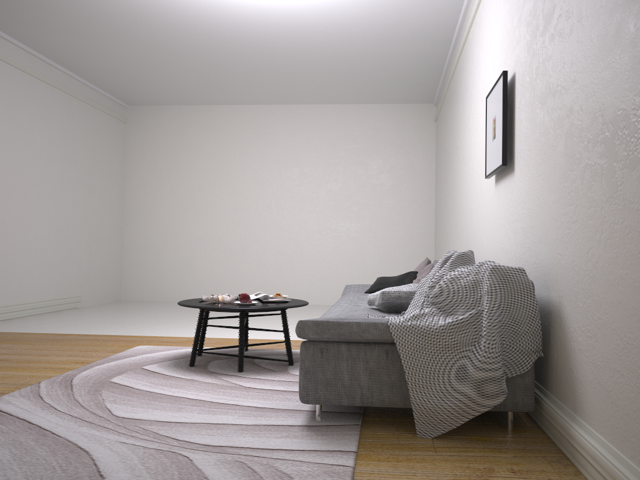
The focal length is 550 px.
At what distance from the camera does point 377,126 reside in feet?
28.9

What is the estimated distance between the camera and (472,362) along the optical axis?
7.86 feet

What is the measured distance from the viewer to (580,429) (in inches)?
81.8

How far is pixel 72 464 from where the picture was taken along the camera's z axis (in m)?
2.04

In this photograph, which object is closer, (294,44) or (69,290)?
(294,44)

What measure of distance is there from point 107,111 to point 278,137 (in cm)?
262

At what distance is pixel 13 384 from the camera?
129 inches

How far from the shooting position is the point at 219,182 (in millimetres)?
8998

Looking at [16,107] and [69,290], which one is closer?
[16,107]

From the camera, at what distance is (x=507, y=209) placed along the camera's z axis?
3458mm

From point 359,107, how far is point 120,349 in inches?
223

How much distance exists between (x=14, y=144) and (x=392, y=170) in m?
5.16

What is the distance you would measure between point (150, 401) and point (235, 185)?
20.8 ft

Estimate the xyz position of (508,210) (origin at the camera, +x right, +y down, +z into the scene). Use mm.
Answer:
(1033, -188, 3441)

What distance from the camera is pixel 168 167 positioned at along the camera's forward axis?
29.7 feet

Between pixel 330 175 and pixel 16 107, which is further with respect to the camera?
pixel 330 175

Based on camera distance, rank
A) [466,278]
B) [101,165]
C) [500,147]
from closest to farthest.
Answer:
[466,278] < [500,147] < [101,165]

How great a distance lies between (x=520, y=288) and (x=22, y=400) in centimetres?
257

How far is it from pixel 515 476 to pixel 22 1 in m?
5.93

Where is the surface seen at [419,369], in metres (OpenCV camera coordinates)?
(0.34, 0.57, 2.45)

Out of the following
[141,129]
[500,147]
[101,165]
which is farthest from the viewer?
[141,129]

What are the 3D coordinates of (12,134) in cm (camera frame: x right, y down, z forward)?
(-380, -122, 639)

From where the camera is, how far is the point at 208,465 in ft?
6.71
